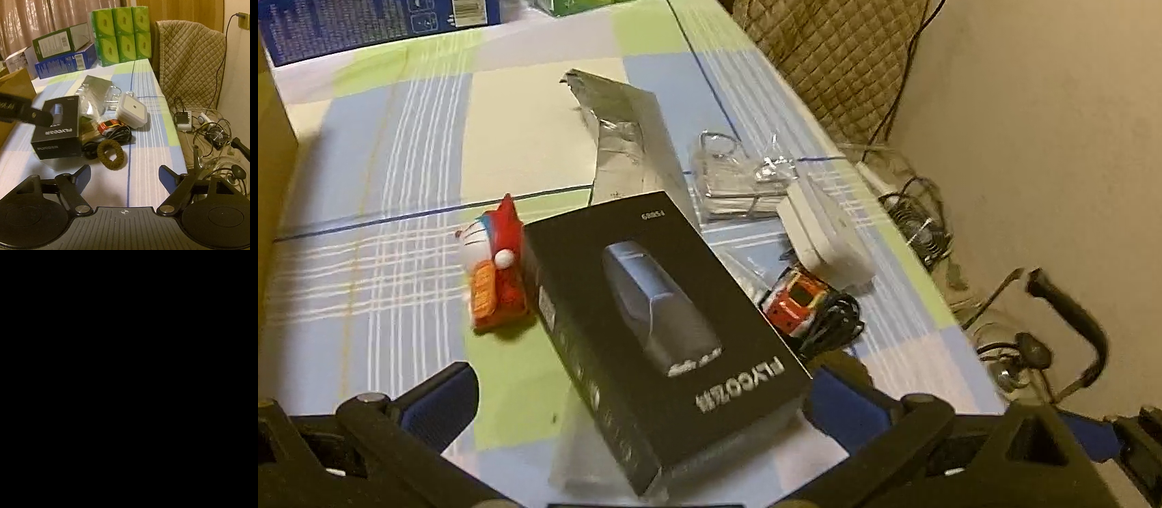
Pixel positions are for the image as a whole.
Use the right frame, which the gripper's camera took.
How far away from the viewer does the black shaver box at column 661, row 350 sit, in centimeters? Round it. Digits only. Answer: 20
ok so the silver foil bag at column 625, row 132 and the red-and-white cartoon toy at column 495, row 270, which one is further away from the camera in this shot Answer: silver foil bag
Give your best guess for how wide the black shaver box at column 661, row 350 is. Use centimeters. Round it. Digits only. Answer: 8
Judging from the image, how far is the red-and-white cartoon toy at column 495, row 270 from the checked tablecloth at column 388, row 233, in centimeters? Round it. Digits only. Answer: 12
